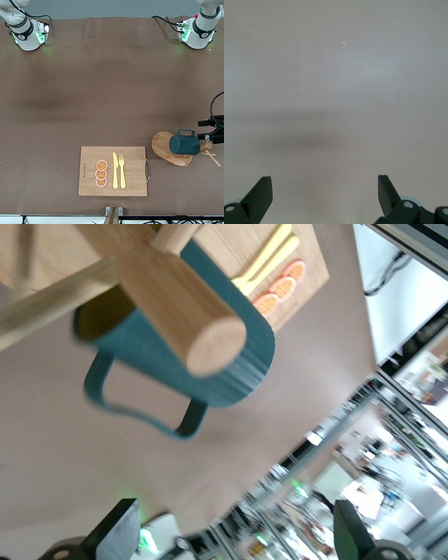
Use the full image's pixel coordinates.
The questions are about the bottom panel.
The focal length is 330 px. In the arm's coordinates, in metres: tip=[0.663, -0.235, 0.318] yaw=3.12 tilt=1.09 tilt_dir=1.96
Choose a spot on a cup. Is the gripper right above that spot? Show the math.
Cup: pixel (237, 369)
Going straight down, the gripper lands at: (24, 228)
Gap right in the picture ~ 0.049 m
Gap up in the picture ~ 0.018 m (measured parallel to the ground, though from here the point appears below the landing spot)
Picture right, in the arm's axes = (cos(yaw), sin(yaw)) = (cos(3.12), sin(3.12)) = (-1.000, 0.022)
Picture up, in the arm's axes = (-sin(yaw), cos(yaw)) = (-0.022, -1.000)
Move = gap right * picture right + gap up * picture up = 0.049 * (-1.000, 0.022) + 0.018 * (-0.022, -1.000) = (-0.049, -0.017) m
New position = tip + move = (0.663, -0.235) + (-0.049, -0.017) = (0.614, -0.252) m
Length of the move = sqrt((-0.049)**2 + (-0.017)**2) = 0.052 m
Lined up (within 0.02 m)? 0.052 >= 0.02, so no
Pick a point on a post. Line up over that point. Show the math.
Post: pixel (152, 280)
Going straight down, the gripper lands at: (24, 228)
Gap right in the picture ~ 0.019 m
Gap up in the picture ~ 0.098 m (measured parallel to the ground, though from here the point appears below the landing spot)
Picture right, in the arm's axes = (cos(yaw), sin(yaw)) = (cos(3.12), sin(3.12)) = (-1.000, 0.022)
Picture up, in the arm's axes = (-sin(yaw), cos(yaw)) = (-0.022, -1.000)
Move = gap right * picture right + gap up * picture up = 0.019 * (-1.000, 0.022) + 0.098 * (-0.022, -1.000) = (-0.021, -0.098) m
New position = tip + move = (0.663, -0.235) + (-0.021, -0.098) = (0.642, -0.333) m
Length of the move = sqrt((-0.021)**2 + (-0.098)**2) = 0.100 m
Lined up already (within 0.02 m)? 0.100 >= 0.02, so no
